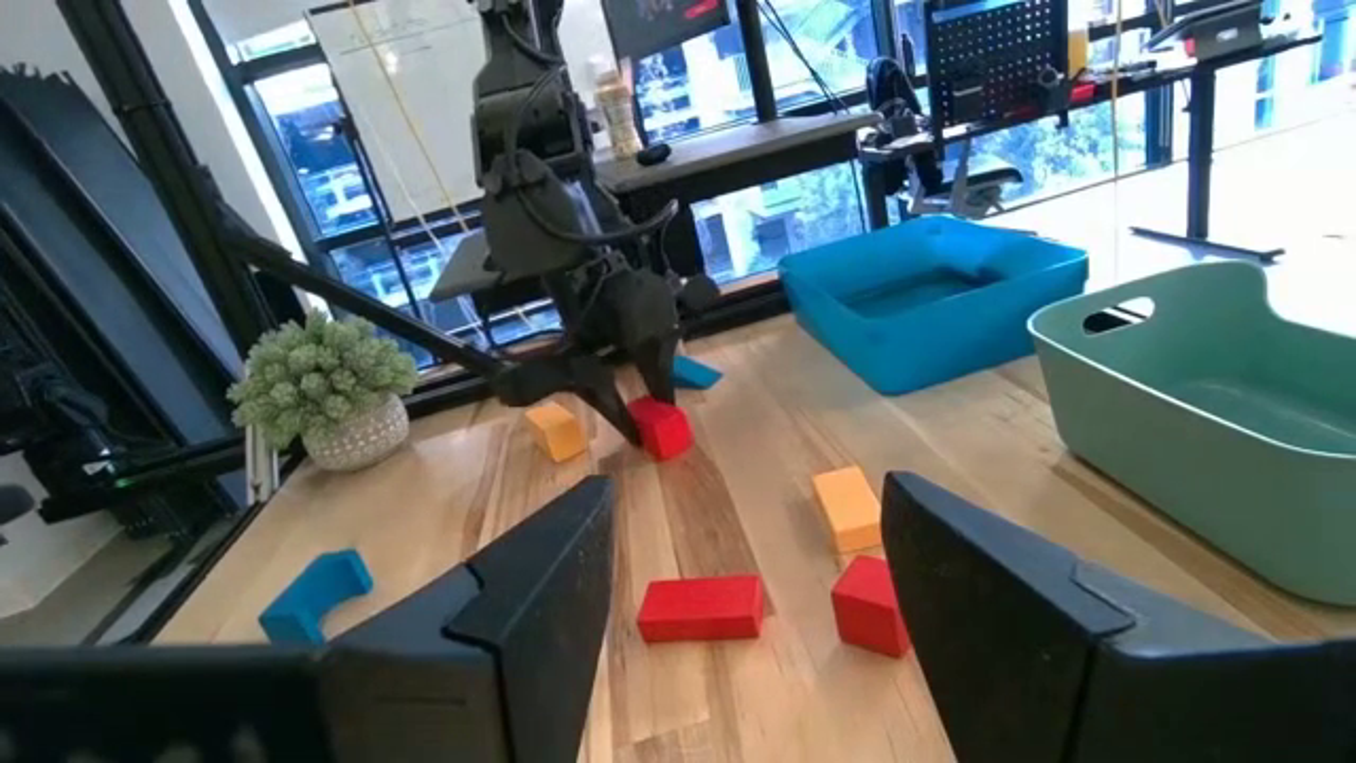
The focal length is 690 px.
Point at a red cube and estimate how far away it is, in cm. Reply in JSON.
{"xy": [869, 617], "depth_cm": 30.0}
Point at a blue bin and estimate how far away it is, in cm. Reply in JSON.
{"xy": [920, 318], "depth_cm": 49.7}
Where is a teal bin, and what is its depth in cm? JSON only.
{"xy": [1236, 446], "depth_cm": 26.2}
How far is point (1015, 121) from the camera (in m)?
2.390
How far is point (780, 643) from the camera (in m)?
0.328
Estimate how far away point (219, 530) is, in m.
0.667
